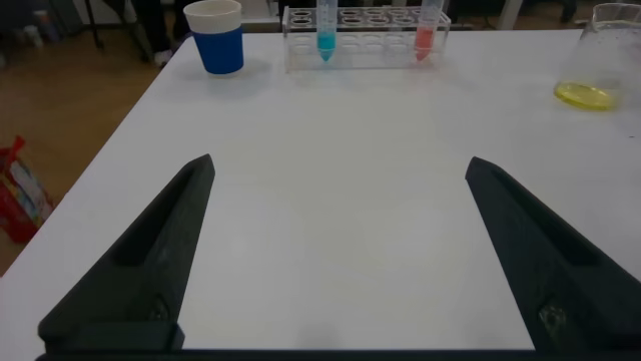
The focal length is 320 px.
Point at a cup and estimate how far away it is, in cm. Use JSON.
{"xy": [225, 41], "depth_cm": 44.1}
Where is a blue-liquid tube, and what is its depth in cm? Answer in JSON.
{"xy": [326, 51], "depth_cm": 47.8}
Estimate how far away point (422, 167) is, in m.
0.335
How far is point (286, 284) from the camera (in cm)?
24.4
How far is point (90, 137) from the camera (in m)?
1.586
